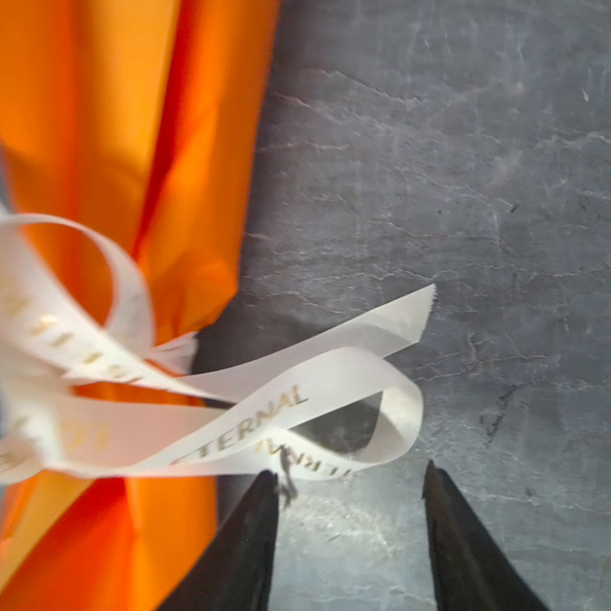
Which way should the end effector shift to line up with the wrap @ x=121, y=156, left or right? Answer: left
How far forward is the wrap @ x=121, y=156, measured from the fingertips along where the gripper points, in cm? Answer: 8.3 cm
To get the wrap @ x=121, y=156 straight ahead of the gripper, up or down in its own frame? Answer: up
